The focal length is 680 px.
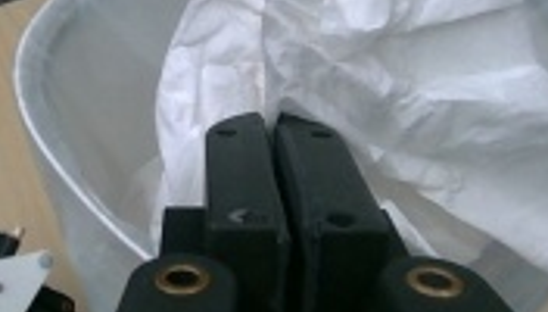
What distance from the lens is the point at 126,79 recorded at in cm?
29.0

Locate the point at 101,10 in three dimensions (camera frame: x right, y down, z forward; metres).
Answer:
(-0.071, -0.059, 0.269)

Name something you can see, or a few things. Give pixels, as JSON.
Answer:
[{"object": "paper", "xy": [412, 57]}]

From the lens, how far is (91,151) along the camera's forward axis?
277 millimetres

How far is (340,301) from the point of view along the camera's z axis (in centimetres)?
7.8

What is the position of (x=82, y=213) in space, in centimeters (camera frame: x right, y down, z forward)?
(-6.1, 1.8, 21.0)

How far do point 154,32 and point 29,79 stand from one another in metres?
0.071

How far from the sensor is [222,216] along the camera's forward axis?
78 millimetres

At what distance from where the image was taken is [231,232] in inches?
2.99

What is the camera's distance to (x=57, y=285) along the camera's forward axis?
1.458 feet

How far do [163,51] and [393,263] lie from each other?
0.237 m

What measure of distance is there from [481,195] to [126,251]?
0.355 feet

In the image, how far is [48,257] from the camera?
12.23 inches

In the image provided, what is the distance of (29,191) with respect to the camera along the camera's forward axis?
0.485m
